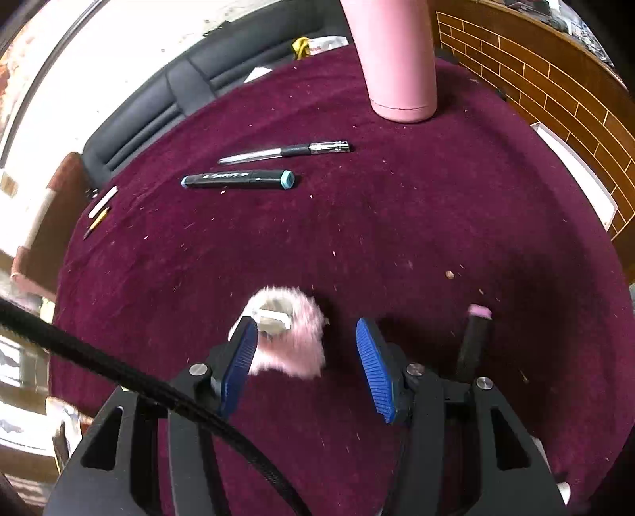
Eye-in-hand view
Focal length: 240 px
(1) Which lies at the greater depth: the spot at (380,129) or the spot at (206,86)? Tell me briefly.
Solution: Probably the spot at (206,86).
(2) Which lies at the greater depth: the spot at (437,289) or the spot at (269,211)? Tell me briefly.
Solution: Probably the spot at (269,211).
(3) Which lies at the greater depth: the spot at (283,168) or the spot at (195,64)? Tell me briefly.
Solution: Probably the spot at (195,64).
